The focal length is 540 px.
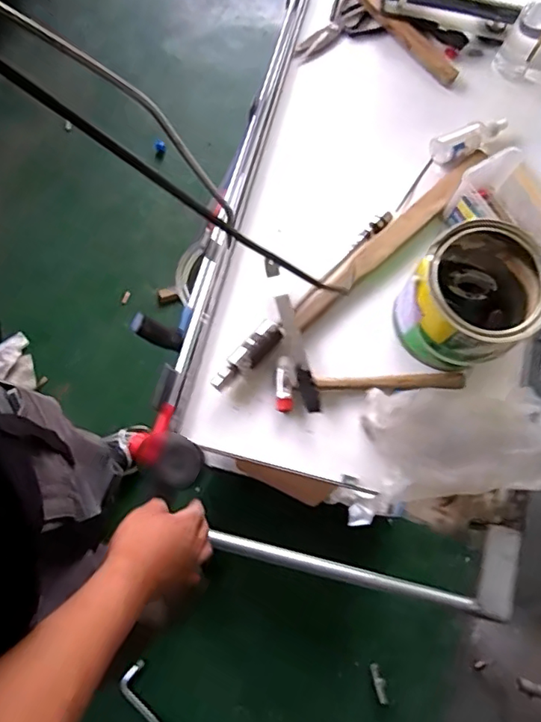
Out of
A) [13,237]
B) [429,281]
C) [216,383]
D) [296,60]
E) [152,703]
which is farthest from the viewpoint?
[13,237]

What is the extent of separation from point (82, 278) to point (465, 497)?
1.229 meters

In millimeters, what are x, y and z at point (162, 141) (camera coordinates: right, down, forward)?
(-322, -654, 1598)

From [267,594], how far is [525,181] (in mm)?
1107

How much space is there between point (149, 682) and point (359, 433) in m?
0.905

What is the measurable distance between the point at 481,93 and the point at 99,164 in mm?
1115

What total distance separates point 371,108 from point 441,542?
3.481 ft

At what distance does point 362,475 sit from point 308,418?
10.5 centimetres

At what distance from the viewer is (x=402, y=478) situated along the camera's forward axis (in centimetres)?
68.8

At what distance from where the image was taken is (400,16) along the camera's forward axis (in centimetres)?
91.5

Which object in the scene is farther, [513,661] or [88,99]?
[88,99]

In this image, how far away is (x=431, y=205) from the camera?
32.32 inches

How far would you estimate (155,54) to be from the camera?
184.8 cm

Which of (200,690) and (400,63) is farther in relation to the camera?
(200,690)

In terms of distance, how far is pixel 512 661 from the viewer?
49.85 inches

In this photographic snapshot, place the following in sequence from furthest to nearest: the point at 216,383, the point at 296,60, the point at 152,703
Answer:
1. the point at 152,703
2. the point at 296,60
3. the point at 216,383

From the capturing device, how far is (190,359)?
78.0cm

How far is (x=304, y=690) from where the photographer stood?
1.284m

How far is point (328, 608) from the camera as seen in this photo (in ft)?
4.435

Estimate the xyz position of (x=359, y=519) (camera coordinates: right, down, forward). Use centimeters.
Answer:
(19.9, 35.2, 121.5)

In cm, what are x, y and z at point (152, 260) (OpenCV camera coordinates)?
(-33.9, -28.7, 153.9)

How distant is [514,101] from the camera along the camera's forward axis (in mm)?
879

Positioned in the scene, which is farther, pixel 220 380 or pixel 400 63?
pixel 400 63
